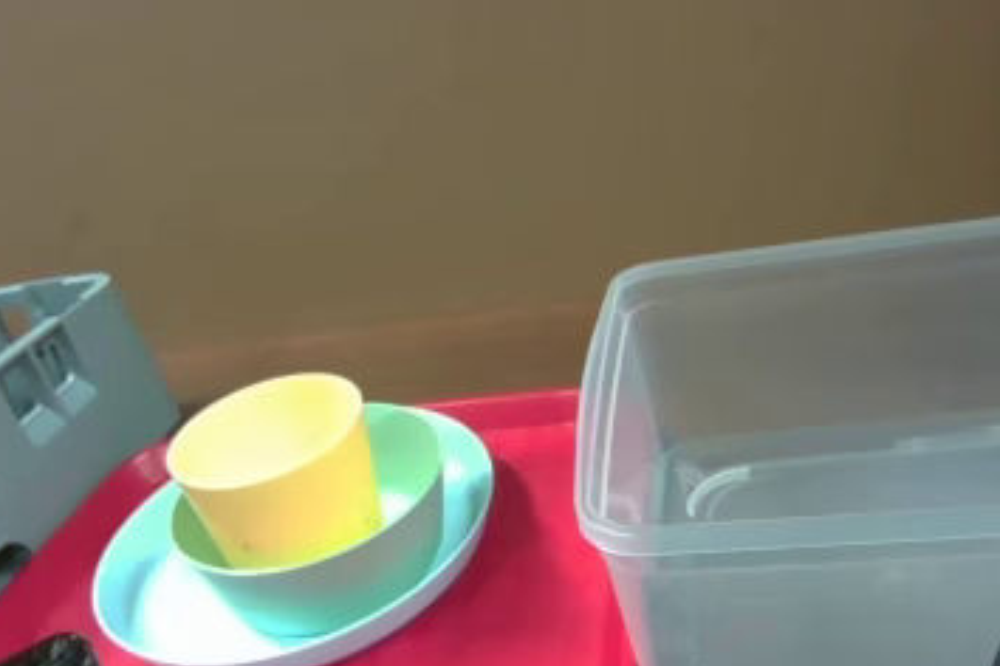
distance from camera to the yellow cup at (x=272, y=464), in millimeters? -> Approximately 347 millimeters
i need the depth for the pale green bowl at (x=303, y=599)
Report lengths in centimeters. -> Approximately 34.5 centimeters
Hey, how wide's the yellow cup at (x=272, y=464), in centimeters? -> Approximately 6.7 centimeters
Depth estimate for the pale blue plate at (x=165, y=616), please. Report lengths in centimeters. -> Approximately 39.7 centimeters
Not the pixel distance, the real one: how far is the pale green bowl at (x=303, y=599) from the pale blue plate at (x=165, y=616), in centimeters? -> Approximately 9.3 centimeters
